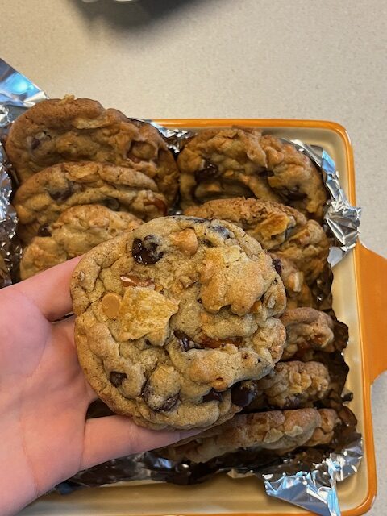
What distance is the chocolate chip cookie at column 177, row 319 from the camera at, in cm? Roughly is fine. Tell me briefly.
The chocolate chip cookie at column 177, row 319 lies at roughly 32 cm from the camera.

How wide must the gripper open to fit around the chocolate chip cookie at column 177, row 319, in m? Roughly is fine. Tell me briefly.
The estimated width of the chocolate chip cookie at column 177, row 319 is 0.09 m.

